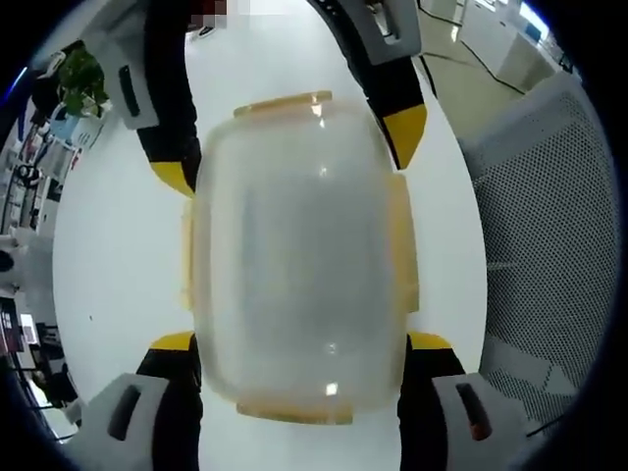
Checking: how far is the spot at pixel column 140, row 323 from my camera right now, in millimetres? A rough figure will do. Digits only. 182
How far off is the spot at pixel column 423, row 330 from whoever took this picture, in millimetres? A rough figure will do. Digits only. 140
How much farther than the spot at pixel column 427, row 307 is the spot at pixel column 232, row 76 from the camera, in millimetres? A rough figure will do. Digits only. 78
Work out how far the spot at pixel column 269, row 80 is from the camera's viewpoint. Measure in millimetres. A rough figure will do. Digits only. 205
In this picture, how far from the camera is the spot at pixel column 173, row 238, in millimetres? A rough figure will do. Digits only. 187
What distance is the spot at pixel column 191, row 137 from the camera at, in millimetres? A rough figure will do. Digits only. 83
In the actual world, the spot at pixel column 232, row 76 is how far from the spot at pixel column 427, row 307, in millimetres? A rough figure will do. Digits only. 368
